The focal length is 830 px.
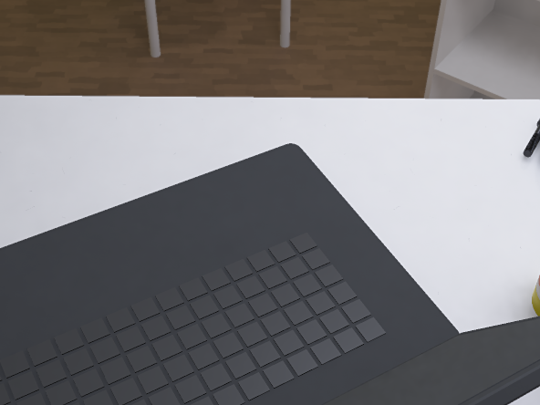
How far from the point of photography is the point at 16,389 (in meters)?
0.561

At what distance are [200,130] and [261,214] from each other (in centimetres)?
13.0

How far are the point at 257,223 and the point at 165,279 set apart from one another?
0.089m

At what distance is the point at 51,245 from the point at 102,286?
0.060m

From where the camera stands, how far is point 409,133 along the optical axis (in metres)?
0.765

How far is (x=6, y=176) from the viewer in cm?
72.1

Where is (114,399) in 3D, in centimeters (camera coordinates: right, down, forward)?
(-10.3, 13.1, 55.7)

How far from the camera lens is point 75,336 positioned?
1.938 feet

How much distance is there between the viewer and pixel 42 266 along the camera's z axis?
636mm

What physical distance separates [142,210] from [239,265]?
99 millimetres

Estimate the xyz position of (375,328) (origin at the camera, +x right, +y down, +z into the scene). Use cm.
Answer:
(7.6, 9.1, 59.6)

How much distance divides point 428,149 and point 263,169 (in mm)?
156

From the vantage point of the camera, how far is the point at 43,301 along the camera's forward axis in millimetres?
613

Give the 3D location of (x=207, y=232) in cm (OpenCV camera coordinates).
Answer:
(-4.9, 2.3, 66.1)

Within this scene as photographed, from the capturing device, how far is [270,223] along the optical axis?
669 millimetres

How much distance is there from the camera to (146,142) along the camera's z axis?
75.3 cm

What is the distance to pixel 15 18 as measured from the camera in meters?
2.555
